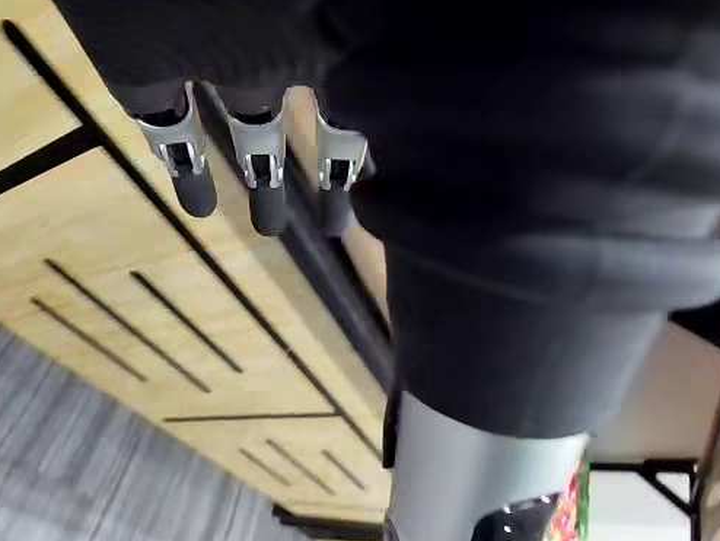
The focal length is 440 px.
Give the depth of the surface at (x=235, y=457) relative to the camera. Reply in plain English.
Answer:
The surface at (x=235, y=457) has a depth from the camera of 897 millimetres.
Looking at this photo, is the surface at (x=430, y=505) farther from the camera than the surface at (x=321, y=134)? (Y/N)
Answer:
N.
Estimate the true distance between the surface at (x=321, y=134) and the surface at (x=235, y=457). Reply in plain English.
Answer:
The surface at (x=321, y=134) and the surface at (x=235, y=457) are 894 millimetres apart.
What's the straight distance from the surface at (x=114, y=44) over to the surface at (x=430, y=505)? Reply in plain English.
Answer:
The distance separating the surface at (x=114, y=44) and the surface at (x=430, y=505) is roughly 107 millimetres.
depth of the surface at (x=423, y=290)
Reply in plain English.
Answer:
The surface at (x=423, y=290) sits 68 millimetres from the camera.
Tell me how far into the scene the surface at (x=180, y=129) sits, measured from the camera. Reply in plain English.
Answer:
The z-distance from the camera to the surface at (x=180, y=129) is 142 millimetres.
